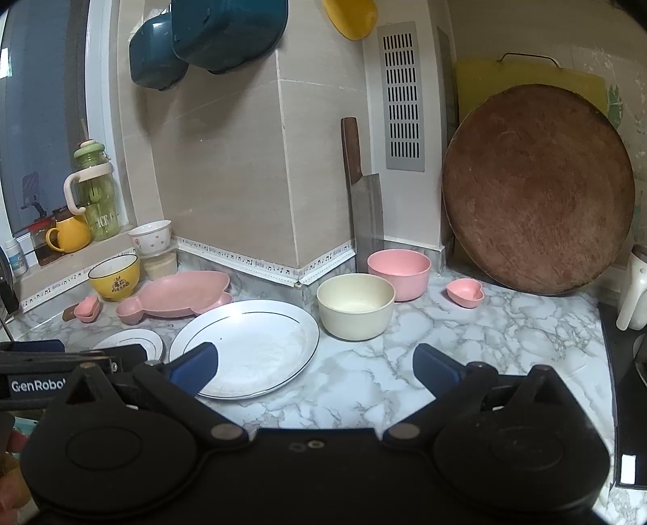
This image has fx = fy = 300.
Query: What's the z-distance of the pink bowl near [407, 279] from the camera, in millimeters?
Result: 465 millimeters.
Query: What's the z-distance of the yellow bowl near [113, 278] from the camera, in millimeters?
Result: 530 millimeters.
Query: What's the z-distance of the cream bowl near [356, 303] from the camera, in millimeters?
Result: 482 millimeters.
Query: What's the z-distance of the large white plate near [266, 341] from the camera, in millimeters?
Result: 421 millimeters.
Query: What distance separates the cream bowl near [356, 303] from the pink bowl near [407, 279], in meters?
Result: 0.092 meters.
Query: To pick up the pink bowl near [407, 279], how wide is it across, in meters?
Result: 0.089 meters.
